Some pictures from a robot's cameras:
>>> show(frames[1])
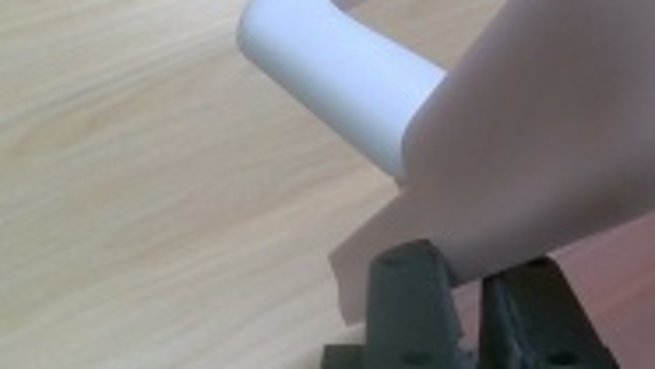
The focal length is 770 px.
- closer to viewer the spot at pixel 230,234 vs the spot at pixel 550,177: the spot at pixel 550,177
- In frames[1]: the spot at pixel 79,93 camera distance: 37.7 centimetres
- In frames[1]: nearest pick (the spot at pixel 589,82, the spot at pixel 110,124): the spot at pixel 589,82
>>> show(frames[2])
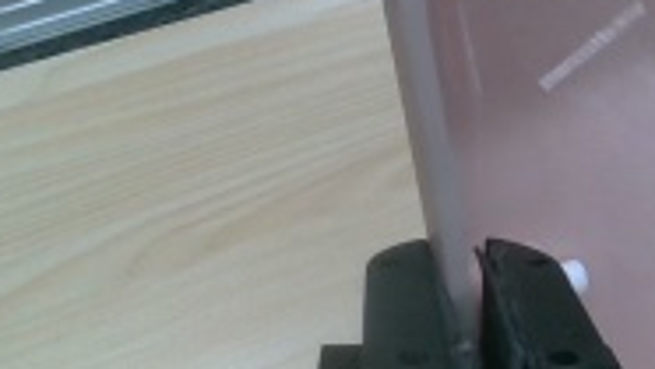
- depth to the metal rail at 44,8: 116.2 centimetres
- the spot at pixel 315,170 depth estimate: 33.0 centimetres
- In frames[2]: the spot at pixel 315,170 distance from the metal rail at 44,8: 95.5 centimetres
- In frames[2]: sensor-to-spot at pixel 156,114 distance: 34.5 centimetres
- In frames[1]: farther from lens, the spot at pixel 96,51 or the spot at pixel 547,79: the spot at pixel 96,51
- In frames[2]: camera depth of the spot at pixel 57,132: 34.3 centimetres
